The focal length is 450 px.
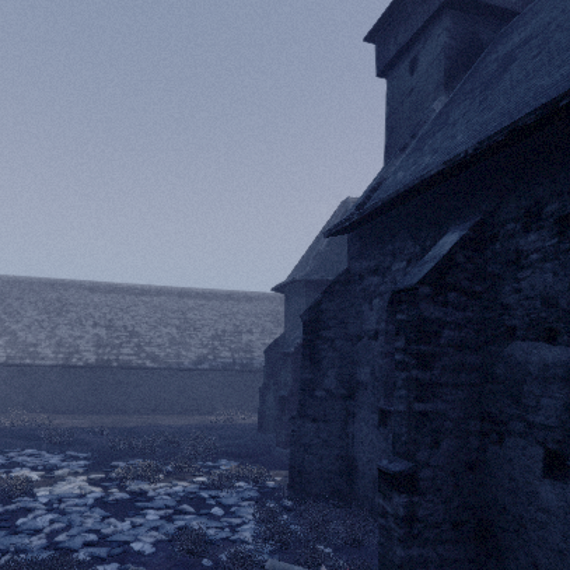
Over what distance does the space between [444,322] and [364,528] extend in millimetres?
5264

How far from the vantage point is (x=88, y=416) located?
80.0ft

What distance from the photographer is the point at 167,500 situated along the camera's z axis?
35.8 ft

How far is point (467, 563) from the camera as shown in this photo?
6.83 metres

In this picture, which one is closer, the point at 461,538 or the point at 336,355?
the point at 461,538

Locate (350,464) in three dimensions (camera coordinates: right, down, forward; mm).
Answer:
(1596, 4509, 11132)

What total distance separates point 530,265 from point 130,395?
25.2 m

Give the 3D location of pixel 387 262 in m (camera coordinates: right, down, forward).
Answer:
(2.25, -0.46, 10.47)

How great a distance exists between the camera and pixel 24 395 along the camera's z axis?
25.0 m

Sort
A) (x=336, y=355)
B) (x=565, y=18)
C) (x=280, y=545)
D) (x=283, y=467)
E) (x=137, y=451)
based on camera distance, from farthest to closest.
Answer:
1. (x=137, y=451)
2. (x=283, y=467)
3. (x=336, y=355)
4. (x=565, y=18)
5. (x=280, y=545)

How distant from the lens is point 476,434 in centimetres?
721

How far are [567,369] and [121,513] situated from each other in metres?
9.54

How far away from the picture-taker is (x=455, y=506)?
22.7ft

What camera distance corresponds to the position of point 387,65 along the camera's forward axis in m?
16.2

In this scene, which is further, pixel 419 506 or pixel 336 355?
pixel 336 355

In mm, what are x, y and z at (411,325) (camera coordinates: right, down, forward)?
(1960, 677, 7340)

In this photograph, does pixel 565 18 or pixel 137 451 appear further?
pixel 137 451

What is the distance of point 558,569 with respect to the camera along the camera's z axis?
19.3 feet

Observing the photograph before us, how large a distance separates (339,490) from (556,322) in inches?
276

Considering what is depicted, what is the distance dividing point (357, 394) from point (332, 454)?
1.72 meters

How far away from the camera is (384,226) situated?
35.2 feet

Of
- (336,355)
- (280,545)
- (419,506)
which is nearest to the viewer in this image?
(419,506)

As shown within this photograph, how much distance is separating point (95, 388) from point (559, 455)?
84.7ft
